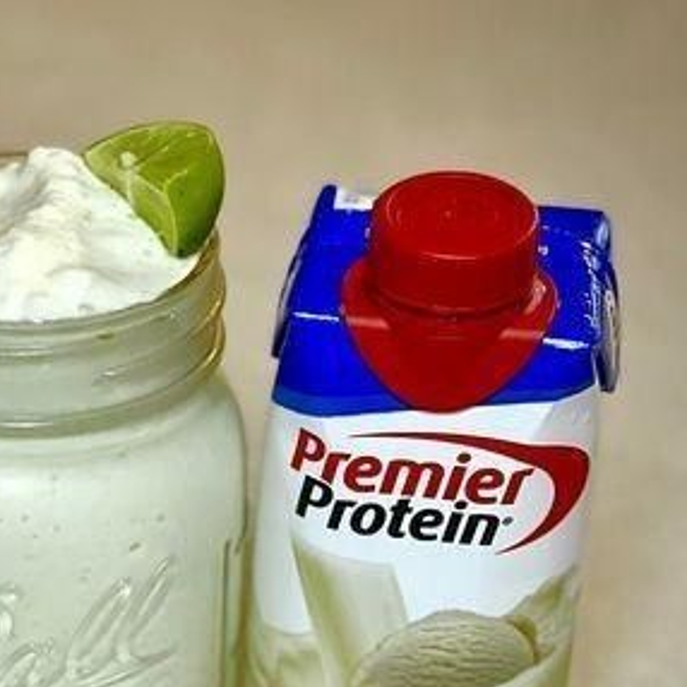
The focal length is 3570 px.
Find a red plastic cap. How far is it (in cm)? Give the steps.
Pixel: (450, 289)
Edges: (426, 409), (472, 174)
Size in pixels = √((472 − 426)² + (409 − 174)²) = 239 px
True size ≈ 4.2 cm
Depth = focal length × true size ÷ size in pixels = 3570 × 4.2 ÷ 239 = 62.7 cm
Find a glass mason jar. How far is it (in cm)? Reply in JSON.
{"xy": [25, 594], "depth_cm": 64.4}
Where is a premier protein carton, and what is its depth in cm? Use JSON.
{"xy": [421, 541], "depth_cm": 64.1}
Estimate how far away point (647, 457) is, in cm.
81.4
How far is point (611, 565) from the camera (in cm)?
78.3
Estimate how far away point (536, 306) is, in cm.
62.6
